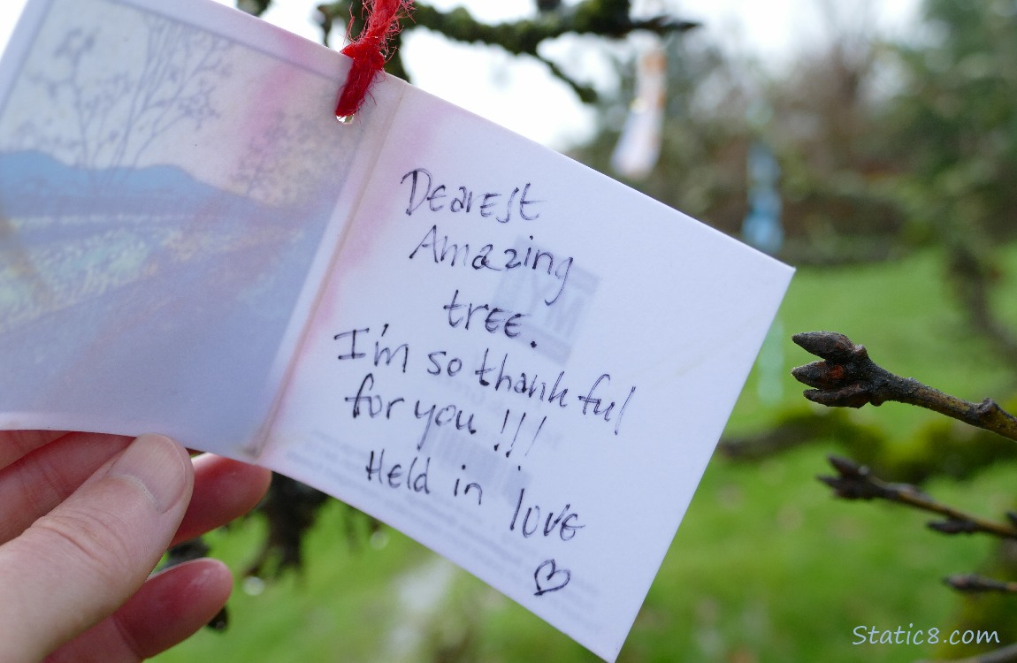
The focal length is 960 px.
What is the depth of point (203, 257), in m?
0.15
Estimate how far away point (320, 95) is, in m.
0.14
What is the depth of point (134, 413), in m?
0.15
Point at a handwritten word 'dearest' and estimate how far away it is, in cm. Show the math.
Location: (467, 198)
Edges: (400, 183), (539, 212)
Apparent size = √((539 − 400)² + (212 − 183)²) = 142 px
True size ≈ 2.2 cm
Distance = focal length × true size / apparent size = 960 × 2.2 / 142 = 14.9 cm
